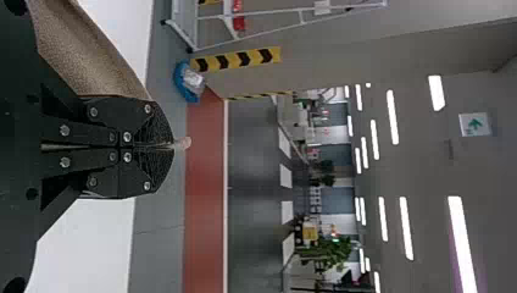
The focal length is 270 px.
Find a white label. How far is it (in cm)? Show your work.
Position in the image: (474, 125)
Opposite edges: (474, 114), (476, 136)
Size in the image = √((476 − 474)² + (136 − 114)²) = 22 px
Actual size ≈ 21.1 cm
Distance from the camera = focal length × actual size ÷ size in the image = 270 × 21.1 ÷ 22 = 259.0 cm
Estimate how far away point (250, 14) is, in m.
1.855
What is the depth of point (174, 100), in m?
2.067
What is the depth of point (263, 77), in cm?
247.6
